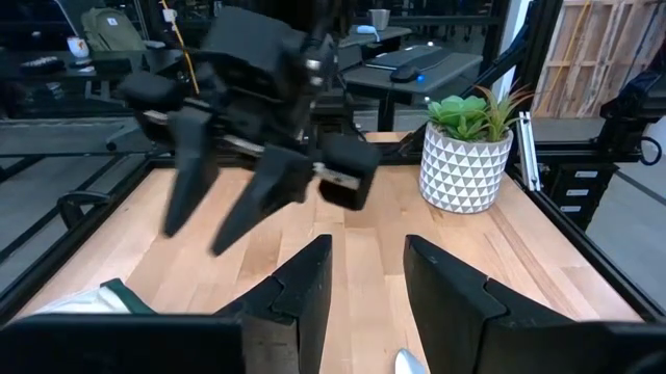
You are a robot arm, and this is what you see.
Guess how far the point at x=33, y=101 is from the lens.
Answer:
The depth is 3056 mm.
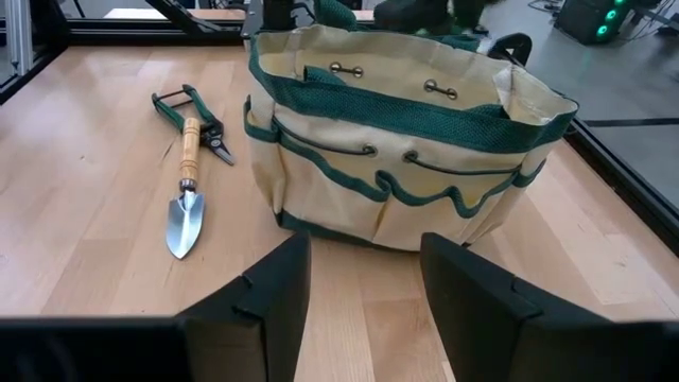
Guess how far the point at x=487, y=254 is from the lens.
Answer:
The depth is 298 mm.
